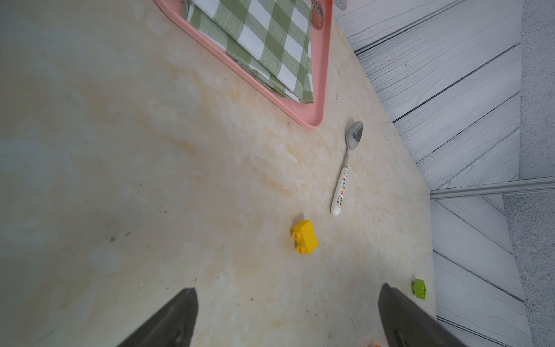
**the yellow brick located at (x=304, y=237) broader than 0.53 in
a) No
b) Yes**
b)

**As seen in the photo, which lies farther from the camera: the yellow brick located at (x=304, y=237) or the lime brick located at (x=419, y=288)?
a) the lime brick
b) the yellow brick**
a)

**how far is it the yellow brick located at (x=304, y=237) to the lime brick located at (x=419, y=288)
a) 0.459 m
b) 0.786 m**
a)

